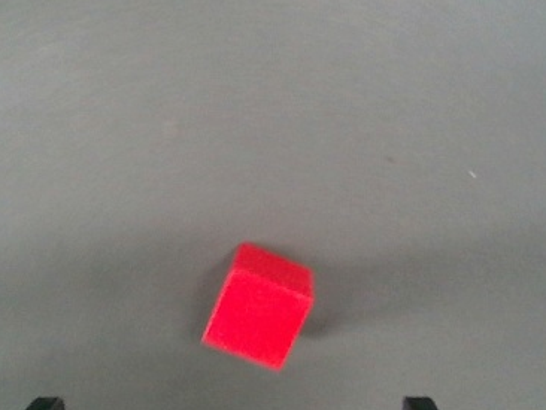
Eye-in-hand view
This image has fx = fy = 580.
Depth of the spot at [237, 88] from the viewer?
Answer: 24.0 cm
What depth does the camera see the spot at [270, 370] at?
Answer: 26.4 cm
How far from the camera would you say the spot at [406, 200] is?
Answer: 25.2 cm
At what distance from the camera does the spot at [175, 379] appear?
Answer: 26.2 cm
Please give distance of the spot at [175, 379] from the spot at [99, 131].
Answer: 11.6 cm
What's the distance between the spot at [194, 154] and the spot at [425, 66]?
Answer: 10.3 cm
